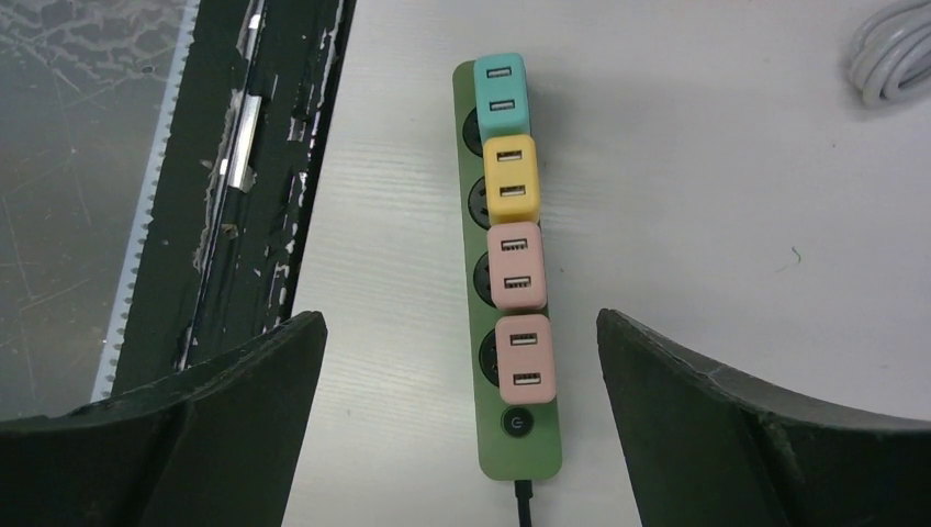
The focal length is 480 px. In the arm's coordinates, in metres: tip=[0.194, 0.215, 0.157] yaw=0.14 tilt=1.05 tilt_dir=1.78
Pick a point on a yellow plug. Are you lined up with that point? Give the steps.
Yellow plug: at (508, 153)
Spot straight below the gripper: (485, 328)
Error right in the image ≈ 0.015 m
Error up in the image ≈ 0.084 m
Image right, in the arm's axes = (cos(yaw), sin(yaw)) = (cos(0.14), sin(0.14)) = (0.990, 0.140)
Image up, in the arm's axes = (-sin(yaw), cos(yaw)) = (-0.140, 0.990)
Move = error right * image right + error up * image up = 0.015 * (0.990, 0.140) + 0.084 * (-0.140, 0.990) = (0.003, 0.085) m
Goal = tip + move = (0.194, 0.215) + (0.003, 0.085) = (0.197, 0.300) m
Length of the move = sqrt(0.003^2 + 0.085^2) = 0.085 m
Lined up (within 0.02 m)? 0.085 >= 0.02, so no
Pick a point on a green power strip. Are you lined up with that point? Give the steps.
Green power strip: at (515, 458)
Spot straight below the gripper: (485, 328)
Error right in the image ≈ 0.015 m
Error up in the image ≈ -0.070 m
Image right, in the arm's axes = (cos(yaw), sin(yaw)) = (cos(0.14), sin(0.14)) = (0.990, 0.140)
Image up, in the arm's axes = (-sin(yaw), cos(yaw)) = (-0.140, 0.990)
Move = error right * image right + error up * image up = 0.015 * (0.990, 0.140) + (-0.070) * (-0.140, 0.990) = (0.025, -0.067) m
Goal = tip + move = (0.194, 0.215) + (0.025, -0.067) = (0.219, 0.148) m
Length of the move = sqrt(0.025^2 + (-0.067)^2) = 0.072 m
Lined up (within 0.02 m)? 0.072 >= 0.02, so no
